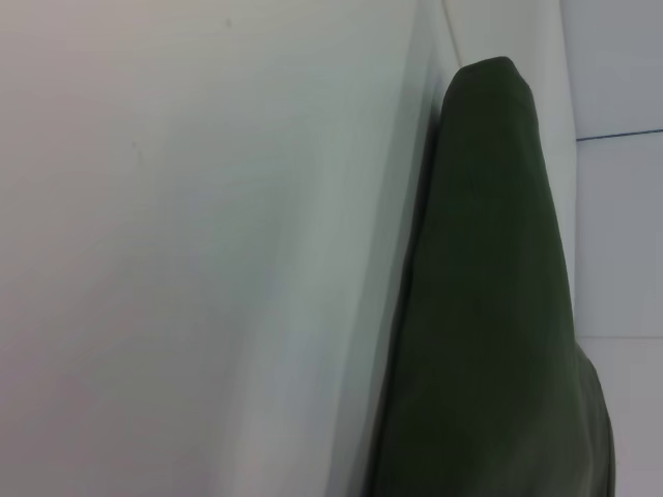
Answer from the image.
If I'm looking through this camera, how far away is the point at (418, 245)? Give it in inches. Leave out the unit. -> 10.2
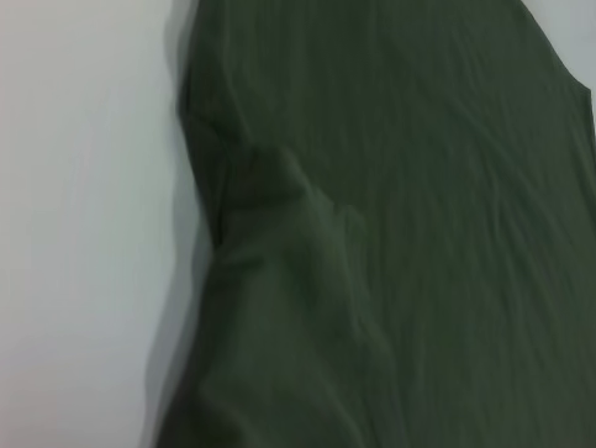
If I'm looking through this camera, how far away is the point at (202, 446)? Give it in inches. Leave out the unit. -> 7.9
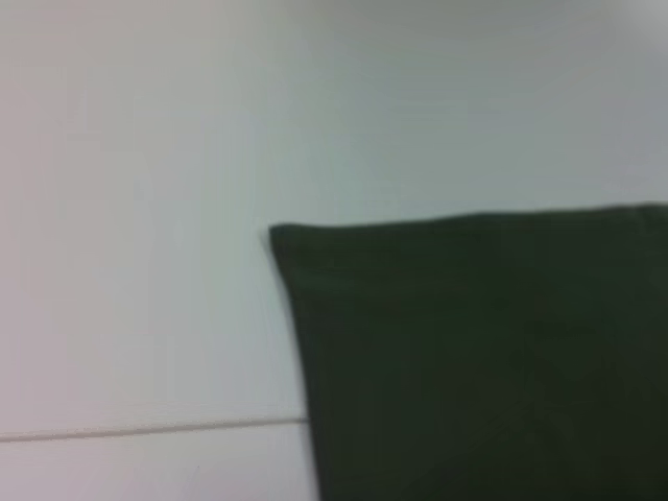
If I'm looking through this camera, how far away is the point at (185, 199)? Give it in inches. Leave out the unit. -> 15.9
